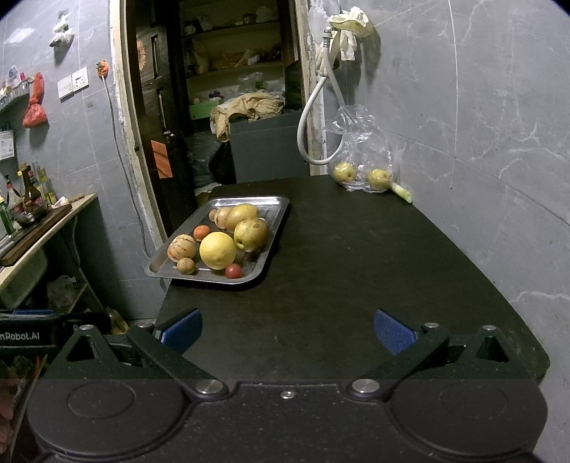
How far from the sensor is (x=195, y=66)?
172.6cm

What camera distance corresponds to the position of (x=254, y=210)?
0.483 meters

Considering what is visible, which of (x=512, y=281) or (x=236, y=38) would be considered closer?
(x=512, y=281)

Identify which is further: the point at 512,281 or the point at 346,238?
the point at 346,238

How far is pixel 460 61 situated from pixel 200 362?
0.557m

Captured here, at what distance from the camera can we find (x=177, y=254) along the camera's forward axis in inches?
15.76

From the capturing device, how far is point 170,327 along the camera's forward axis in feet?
0.328

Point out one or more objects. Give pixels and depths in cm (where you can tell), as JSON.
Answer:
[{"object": "tray", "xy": [275, 227]}, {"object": "fruit", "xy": [217, 249], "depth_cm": 37.5}]

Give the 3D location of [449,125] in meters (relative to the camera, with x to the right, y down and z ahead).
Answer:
(0.277, -0.206, 0.366)

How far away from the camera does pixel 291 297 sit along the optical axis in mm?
341

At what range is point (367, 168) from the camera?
0.611m

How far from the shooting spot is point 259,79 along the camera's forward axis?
6.197ft

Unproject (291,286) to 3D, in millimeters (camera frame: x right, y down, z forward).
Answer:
(3, 58, 360)

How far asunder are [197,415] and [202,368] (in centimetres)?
24.3

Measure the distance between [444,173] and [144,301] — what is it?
143.2 centimetres

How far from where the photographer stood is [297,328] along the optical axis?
0.969 feet

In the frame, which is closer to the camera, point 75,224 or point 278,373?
point 278,373

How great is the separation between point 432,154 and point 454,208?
0.119m
